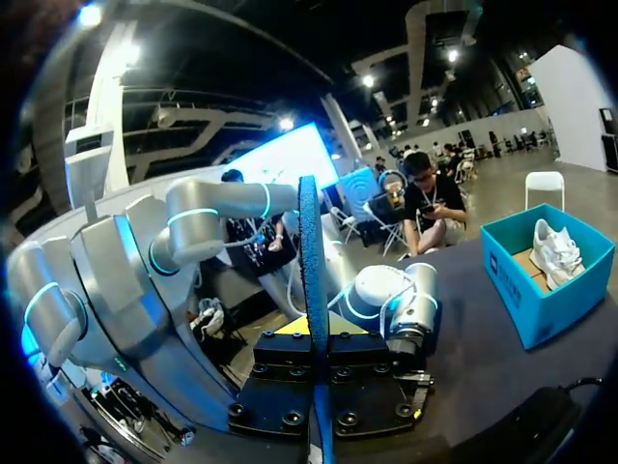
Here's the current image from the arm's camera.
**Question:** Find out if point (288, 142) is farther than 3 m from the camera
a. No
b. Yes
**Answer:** a. No

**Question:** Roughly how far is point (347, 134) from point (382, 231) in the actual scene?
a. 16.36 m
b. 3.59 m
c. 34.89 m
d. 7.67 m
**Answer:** b. 3.59 m

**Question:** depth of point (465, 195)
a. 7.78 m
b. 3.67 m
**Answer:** b. 3.67 m

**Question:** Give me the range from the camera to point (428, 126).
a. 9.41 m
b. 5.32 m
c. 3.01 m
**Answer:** b. 5.32 m

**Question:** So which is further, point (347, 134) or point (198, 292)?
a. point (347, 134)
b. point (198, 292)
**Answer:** a. point (347, 134)

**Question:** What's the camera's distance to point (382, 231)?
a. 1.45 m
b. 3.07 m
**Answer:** b. 3.07 m

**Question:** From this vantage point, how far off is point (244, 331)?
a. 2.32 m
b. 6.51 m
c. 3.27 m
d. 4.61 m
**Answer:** a. 2.32 m

